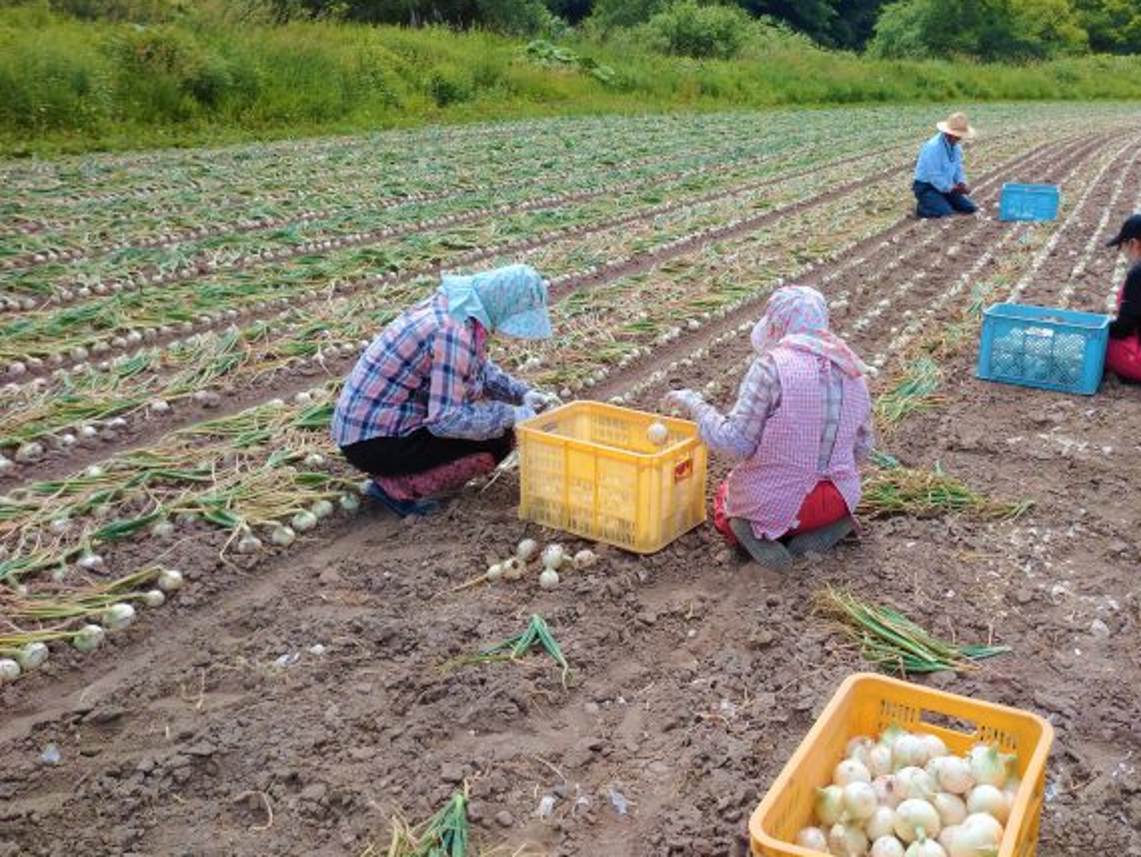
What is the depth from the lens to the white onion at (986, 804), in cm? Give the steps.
Edge pixels: (967, 794), (1009, 809)
True span across the view ~ 9.7 cm
Apparent span = sqrt((1009 - 967)**2 + (809 - 794)**2) = 45 px
Focal length ~ 1030 px
Distance = focal length * true span / apparent span = 1030 * 9.7 / 45 = 222.0 cm
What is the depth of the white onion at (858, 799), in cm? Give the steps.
Edge pixels: (860, 781), (861, 822)
True span across the view ~ 8.8 cm
Apparent span = sqrt((861 - 860)**2 + (822 - 781)**2) = 41 px
Distance = focal length * true span / apparent span = 1030 * 8.8 / 41 = 221.1 cm
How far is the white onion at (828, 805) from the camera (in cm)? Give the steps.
Edge pixels: (829, 785), (829, 825)
True span across the view ~ 8.7 cm
Apparent span = 825 - 785 = 40 px
Distance = focal length * true span / apparent span = 1030 * 8.7 / 40 = 224.0 cm
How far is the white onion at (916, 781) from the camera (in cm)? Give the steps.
Edge pixels: (892, 784), (935, 784)
True span across the view ~ 9.4 cm
Apparent span = 935 - 892 = 43 px
Distance = focal length * true span / apparent span = 1030 * 9.4 / 43 = 225.2 cm
